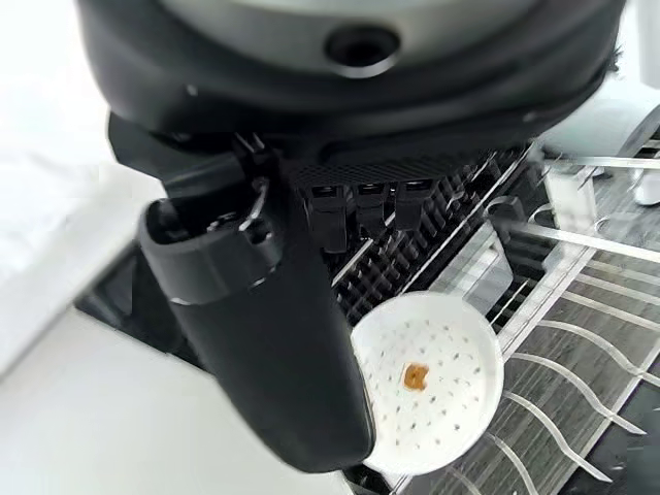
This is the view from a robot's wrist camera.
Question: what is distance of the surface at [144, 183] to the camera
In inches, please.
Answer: 8.7 in

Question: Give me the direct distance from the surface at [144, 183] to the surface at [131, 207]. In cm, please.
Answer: 2.0 cm

